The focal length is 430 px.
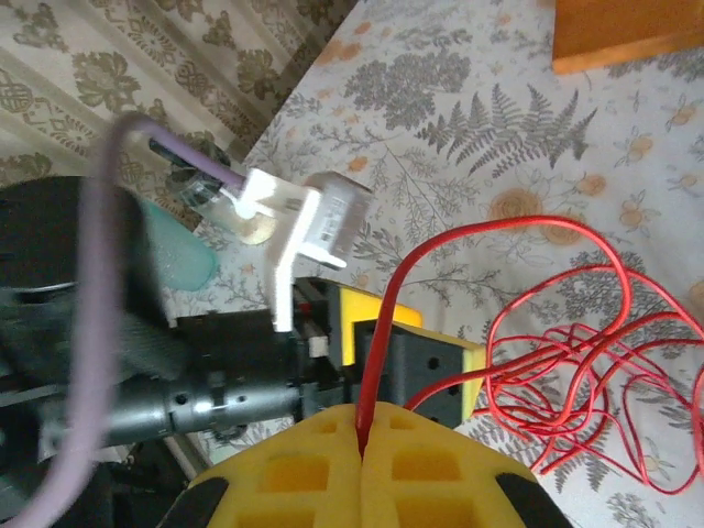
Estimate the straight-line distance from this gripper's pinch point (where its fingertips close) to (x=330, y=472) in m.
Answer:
0.03

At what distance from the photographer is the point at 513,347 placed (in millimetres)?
298

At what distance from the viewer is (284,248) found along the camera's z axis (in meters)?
0.19

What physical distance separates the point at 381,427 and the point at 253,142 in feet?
2.03

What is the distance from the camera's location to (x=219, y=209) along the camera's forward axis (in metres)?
0.42

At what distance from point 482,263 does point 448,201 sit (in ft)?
0.23

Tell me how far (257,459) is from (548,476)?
0.25 metres

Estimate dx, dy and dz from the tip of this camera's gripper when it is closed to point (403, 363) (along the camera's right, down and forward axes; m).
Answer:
(0.019, 0.006, 0.086)

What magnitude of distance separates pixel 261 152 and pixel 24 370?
435 mm

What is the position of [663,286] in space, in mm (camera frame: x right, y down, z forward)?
(194, 14, 268)

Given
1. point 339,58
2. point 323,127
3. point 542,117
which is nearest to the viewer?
point 542,117

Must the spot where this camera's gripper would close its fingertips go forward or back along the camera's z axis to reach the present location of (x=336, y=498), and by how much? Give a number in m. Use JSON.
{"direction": "back", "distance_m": 0.035}

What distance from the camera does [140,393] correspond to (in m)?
0.18

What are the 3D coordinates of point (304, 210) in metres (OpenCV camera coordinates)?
(-0.022, -0.023, 0.189)

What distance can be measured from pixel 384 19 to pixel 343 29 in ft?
0.21

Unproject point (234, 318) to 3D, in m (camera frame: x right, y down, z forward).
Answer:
(-0.058, 0.026, 0.207)

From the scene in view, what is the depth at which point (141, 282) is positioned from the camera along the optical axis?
14.1 centimetres

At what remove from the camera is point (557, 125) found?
1.155 ft

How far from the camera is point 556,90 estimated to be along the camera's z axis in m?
0.37

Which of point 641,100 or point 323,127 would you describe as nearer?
point 641,100

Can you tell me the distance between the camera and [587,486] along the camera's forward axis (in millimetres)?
246

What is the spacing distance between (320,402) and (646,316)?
0.664 ft

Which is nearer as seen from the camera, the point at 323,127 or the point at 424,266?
the point at 424,266

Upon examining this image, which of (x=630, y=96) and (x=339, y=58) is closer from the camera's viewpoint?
(x=630, y=96)

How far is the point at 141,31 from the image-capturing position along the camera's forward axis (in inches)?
19.16

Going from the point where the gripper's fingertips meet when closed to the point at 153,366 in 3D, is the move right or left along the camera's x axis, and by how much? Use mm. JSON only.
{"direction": "left", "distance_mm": 80}

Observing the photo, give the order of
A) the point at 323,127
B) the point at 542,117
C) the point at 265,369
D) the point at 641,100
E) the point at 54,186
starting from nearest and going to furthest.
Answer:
1. the point at 54,186
2. the point at 265,369
3. the point at 641,100
4. the point at 542,117
5. the point at 323,127
